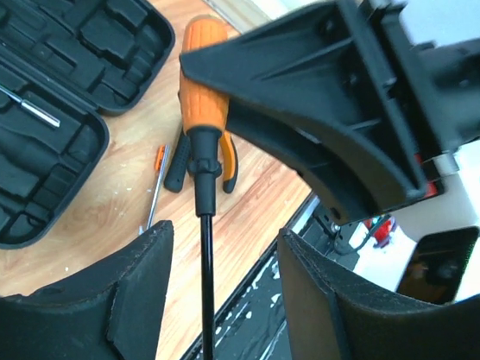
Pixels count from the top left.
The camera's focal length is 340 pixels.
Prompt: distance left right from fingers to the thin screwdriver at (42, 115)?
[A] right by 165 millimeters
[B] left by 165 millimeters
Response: B

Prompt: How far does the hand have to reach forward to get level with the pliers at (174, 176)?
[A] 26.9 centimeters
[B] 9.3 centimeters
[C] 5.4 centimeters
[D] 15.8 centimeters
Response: D

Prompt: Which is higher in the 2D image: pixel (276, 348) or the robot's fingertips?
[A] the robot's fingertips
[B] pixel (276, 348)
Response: A

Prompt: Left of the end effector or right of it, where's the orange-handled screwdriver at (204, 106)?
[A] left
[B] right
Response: A

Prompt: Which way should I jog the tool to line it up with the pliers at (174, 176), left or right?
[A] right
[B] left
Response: B

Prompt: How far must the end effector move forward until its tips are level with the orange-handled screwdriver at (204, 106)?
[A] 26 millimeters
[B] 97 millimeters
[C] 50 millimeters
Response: C

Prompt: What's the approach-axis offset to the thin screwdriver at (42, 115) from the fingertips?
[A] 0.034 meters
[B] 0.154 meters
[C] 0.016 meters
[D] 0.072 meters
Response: B

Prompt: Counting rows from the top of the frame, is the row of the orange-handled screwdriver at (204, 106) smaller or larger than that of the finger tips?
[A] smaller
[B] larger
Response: A

